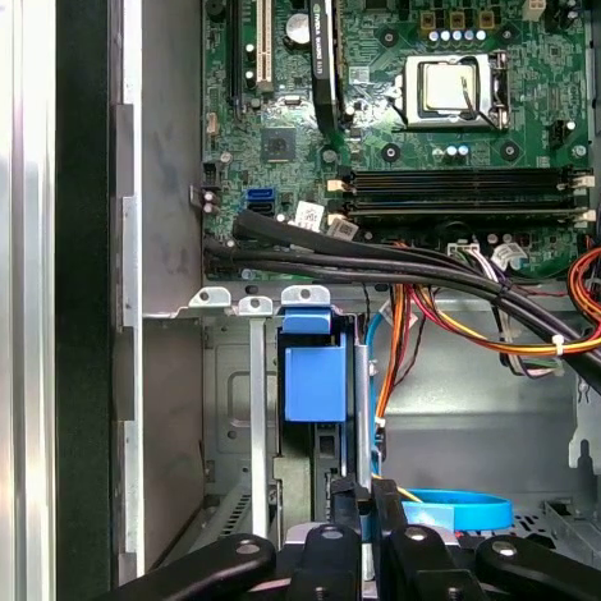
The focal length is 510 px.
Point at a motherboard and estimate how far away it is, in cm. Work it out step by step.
Position in the image: (416, 115)
Edge pixels: (202, 131), (588, 131)
Apparent size = 588 − 202 = 386 px
Physical size ≈ 24.4 cm
Depth = focal length × physical size / apparent size = 510 × 24.4 / 386 = 32.2 cm
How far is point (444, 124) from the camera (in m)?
0.314
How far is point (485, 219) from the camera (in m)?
0.297
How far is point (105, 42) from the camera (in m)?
0.166
